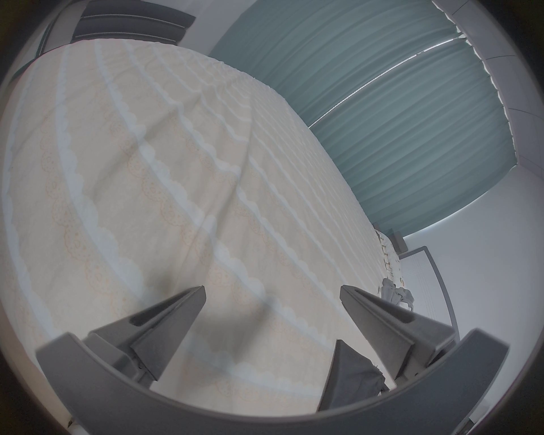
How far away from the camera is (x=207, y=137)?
0.18 metres

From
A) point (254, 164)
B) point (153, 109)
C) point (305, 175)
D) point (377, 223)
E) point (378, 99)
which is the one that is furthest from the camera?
point (377, 223)

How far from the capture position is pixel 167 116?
5.53 inches

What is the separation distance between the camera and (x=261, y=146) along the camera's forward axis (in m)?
0.29

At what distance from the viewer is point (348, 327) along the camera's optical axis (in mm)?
234

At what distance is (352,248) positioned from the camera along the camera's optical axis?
44.8cm

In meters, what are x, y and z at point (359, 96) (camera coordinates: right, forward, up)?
(0.816, 0.989, 1.120)

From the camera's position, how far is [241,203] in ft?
0.59

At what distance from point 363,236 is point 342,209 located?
26.5 cm

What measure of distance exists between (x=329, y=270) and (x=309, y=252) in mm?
72

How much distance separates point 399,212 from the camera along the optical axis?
1.35 meters

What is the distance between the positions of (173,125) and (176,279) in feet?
0.59

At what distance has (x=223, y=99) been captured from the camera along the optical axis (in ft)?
0.89

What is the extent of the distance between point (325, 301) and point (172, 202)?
25.7 centimetres

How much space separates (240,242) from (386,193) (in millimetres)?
1757

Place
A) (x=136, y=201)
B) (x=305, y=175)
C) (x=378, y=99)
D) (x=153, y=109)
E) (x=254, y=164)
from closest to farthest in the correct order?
(x=136, y=201) → (x=153, y=109) → (x=254, y=164) → (x=305, y=175) → (x=378, y=99)

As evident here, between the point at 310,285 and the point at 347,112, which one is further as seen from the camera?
the point at 347,112

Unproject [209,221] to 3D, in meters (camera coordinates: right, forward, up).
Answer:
(-0.059, 0.136, -0.004)

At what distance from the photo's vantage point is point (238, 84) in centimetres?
39.8

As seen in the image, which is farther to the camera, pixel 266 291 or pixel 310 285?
pixel 310 285

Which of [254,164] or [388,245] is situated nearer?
[254,164]

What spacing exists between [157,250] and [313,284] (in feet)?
0.69

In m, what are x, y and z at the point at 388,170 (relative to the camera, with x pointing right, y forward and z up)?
(1.191, 1.208, 0.479)
